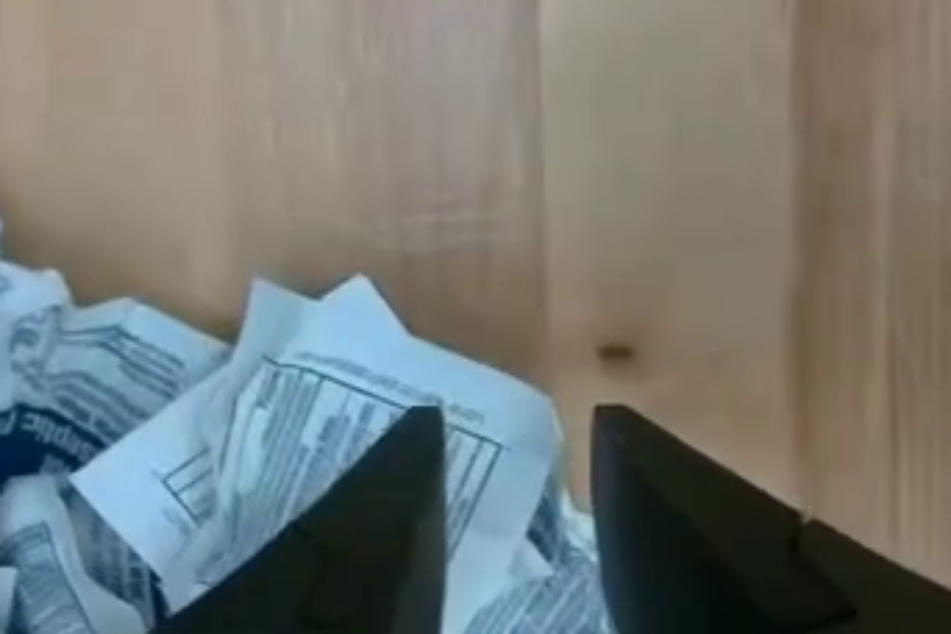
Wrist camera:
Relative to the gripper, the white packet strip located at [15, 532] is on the left.
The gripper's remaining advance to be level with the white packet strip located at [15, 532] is 12 millimetres.
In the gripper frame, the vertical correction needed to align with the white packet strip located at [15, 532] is 20 millimetres down.
